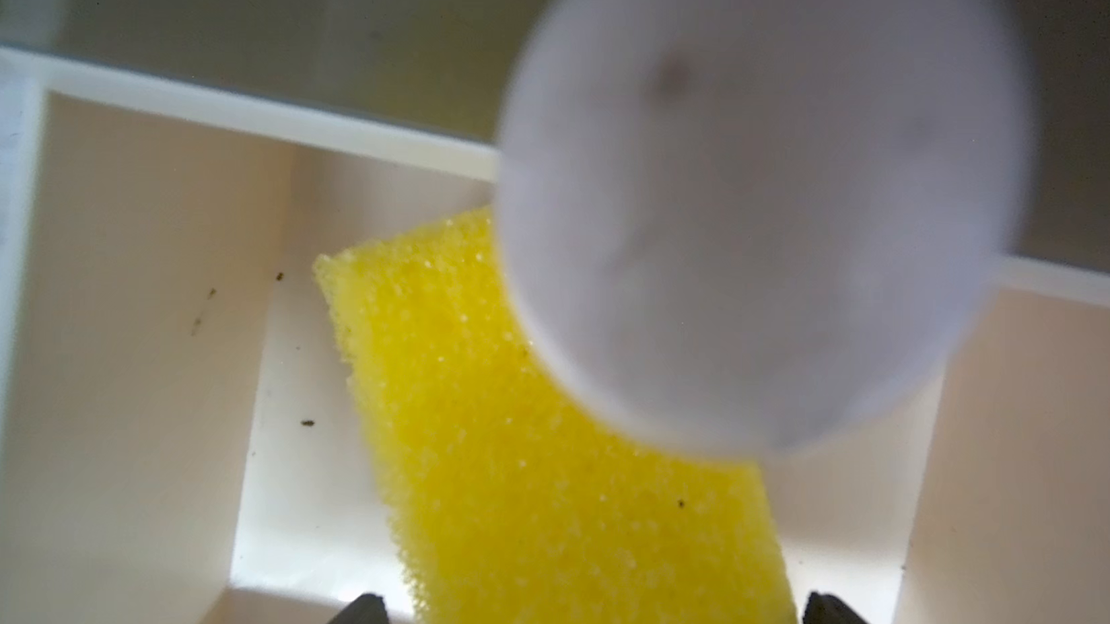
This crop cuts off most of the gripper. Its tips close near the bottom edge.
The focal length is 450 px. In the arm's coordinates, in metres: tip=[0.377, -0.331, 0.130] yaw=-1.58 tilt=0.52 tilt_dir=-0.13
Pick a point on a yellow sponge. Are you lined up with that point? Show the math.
Yellow sponge: pixel (592, 556)
Where the gripper would land: (602, 619)
Offset right in the picture: about -0.003 m
Offset up in the picture: about 0.017 m
Picture right, in the arm's axes = (cos(yaw), sin(yaw)) = (cos(-1.58), sin(-1.58)) = (-0.009, -1.000)
Picture up, in the arm's axes = (-sin(yaw), cos(yaw)) = (1.000, -0.009)
Move = offset right * picture right + offset up * picture up = -0.003 * (-0.009, -1.000) + 0.017 * (1.000, -0.009) = (0.017, 0.003) m
New position = tip + move = (0.377, -0.331) + (0.017, 0.003) = (0.394, -0.328) m
Distance to move = sqrt(0.017^2 + 0.003^2) = 0.017 m
Lined up (within 0.02 m)? 0.017 < 0.02, so yes
